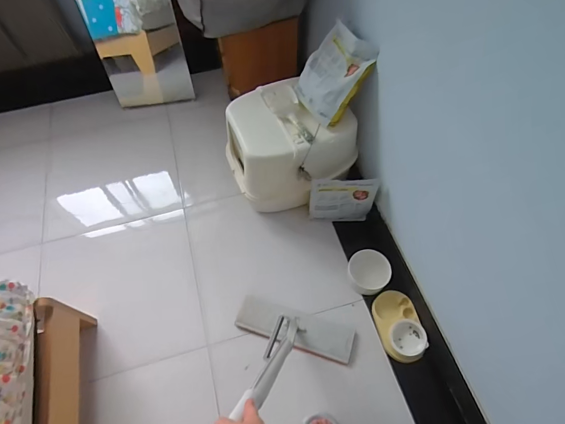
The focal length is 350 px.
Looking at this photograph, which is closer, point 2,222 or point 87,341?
point 87,341

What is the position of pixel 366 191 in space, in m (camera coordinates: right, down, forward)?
(0.326, -0.079, 1.346)

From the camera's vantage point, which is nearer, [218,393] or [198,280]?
[218,393]

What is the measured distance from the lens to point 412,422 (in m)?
1.153

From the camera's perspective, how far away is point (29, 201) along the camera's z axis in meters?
1.659

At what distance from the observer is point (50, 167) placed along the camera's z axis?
1.695m

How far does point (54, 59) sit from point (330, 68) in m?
1.539

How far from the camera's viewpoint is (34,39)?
5.701 ft

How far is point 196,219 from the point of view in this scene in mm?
1497

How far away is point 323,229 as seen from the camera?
1.493 metres

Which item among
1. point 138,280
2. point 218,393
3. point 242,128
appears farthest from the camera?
point 138,280

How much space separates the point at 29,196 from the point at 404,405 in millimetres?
1853

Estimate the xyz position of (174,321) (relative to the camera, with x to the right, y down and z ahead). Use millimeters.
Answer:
(-407, 411, 1308)

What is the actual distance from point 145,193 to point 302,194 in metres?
1.354

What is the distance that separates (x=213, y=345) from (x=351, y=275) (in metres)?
0.584

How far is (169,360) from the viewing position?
1.242m

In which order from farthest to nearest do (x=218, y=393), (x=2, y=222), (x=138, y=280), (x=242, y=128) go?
1. (x=2, y=222)
2. (x=138, y=280)
3. (x=242, y=128)
4. (x=218, y=393)

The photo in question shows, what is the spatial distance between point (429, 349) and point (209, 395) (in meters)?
0.788

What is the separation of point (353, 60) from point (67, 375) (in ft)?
4.456

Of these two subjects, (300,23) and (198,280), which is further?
(300,23)

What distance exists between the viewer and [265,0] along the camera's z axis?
146.3 cm

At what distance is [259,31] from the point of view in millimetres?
1588

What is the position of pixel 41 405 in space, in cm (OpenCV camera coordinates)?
(-64.1, 51.4, 92.6)
